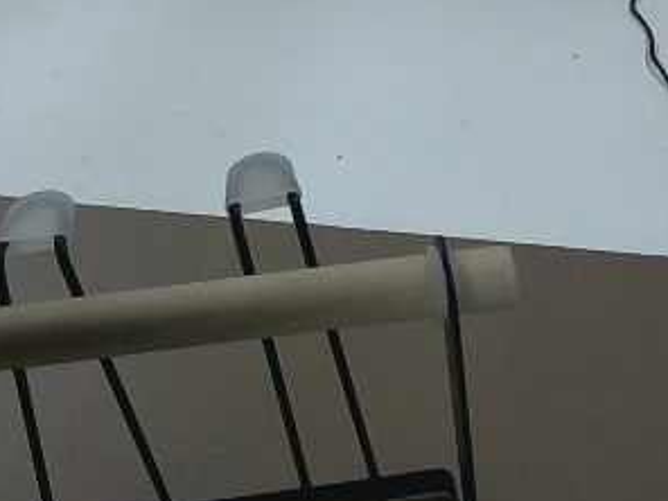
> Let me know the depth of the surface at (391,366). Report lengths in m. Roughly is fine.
about 0.43 metres
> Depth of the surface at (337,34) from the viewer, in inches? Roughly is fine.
about 32 inches
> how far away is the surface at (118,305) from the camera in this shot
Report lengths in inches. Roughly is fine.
about 9 inches
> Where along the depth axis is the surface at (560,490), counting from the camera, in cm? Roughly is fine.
about 38 centimetres
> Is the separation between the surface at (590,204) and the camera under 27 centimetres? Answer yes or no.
no
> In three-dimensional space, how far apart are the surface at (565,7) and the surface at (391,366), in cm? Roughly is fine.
about 48 centimetres
